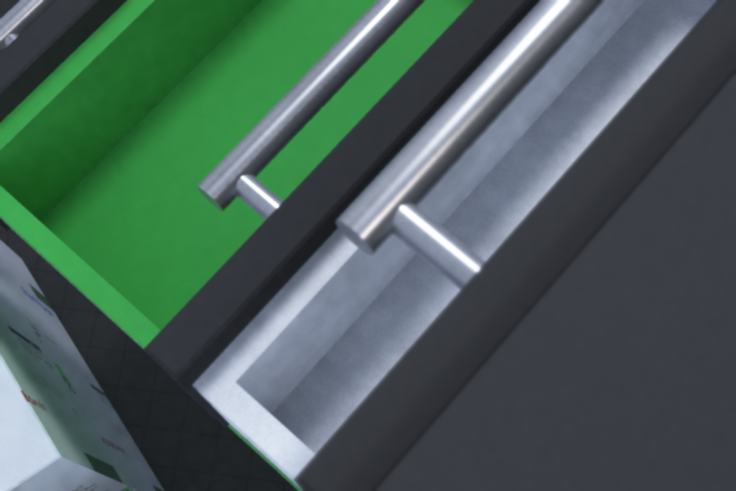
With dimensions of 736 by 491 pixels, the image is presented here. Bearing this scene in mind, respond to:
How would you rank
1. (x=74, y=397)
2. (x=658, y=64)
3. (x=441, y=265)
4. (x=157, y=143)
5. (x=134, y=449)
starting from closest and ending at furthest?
(x=441, y=265) → (x=658, y=64) → (x=157, y=143) → (x=74, y=397) → (x=134, y=449)

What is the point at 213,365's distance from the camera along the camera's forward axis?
30.4 cm

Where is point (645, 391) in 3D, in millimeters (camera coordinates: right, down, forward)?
(45, 23, 185)

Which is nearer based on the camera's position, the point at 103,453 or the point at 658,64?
the point at 658,64

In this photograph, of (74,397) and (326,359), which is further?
(74,397)

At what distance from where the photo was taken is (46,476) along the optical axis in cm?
43.9

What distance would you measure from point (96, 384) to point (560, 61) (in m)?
0.381

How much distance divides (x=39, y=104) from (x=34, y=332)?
15.9cm

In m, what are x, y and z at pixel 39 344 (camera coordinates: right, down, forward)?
(-0.155, 0.047, 0.545)

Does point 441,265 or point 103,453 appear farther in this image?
point 103,453

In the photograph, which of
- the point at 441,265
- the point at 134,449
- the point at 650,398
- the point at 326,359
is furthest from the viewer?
the point at 134,449

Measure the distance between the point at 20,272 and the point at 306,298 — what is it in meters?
0.372

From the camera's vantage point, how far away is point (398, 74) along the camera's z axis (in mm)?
499

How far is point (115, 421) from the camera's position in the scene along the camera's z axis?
0.624m

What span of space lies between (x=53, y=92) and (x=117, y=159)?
0.217 feet

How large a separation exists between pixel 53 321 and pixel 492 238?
1.113 feet

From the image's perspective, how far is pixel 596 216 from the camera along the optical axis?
0.201 m

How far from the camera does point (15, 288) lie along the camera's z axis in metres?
0.585

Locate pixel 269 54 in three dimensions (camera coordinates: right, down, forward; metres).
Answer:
(-0.043, -0.083, 0.504)

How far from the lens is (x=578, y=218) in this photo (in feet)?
0.660

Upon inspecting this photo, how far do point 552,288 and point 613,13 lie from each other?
0.210m

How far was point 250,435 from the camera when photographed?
0.977ft

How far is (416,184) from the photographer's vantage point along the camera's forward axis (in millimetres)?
243
